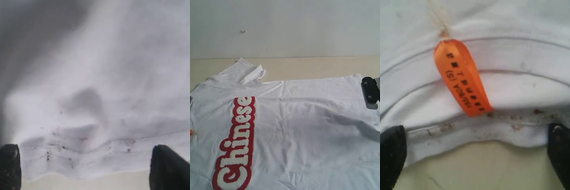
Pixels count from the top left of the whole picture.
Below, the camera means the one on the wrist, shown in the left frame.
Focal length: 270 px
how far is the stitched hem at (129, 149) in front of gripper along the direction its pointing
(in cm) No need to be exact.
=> 3 cm forward.
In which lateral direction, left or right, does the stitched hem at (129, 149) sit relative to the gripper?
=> Right, I think.
